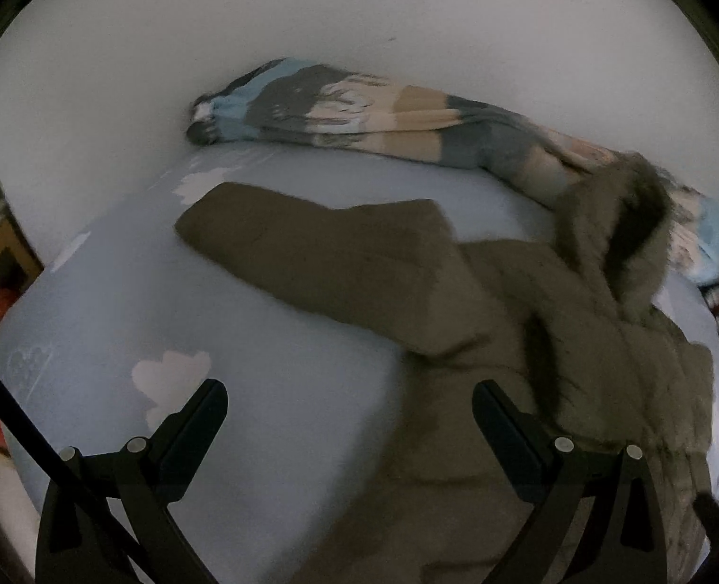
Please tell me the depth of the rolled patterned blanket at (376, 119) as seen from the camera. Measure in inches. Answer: About 21.3 in.
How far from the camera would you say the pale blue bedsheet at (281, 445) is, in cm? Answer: 21.6 cm or so.
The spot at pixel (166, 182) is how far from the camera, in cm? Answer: Somewhere near 50.0 cm.
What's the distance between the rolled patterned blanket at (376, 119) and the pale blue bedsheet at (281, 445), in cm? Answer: I'd say 60.2 cm.
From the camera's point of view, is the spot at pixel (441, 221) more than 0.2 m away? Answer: Yes.
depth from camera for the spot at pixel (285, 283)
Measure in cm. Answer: Looks like 31.4 cm.
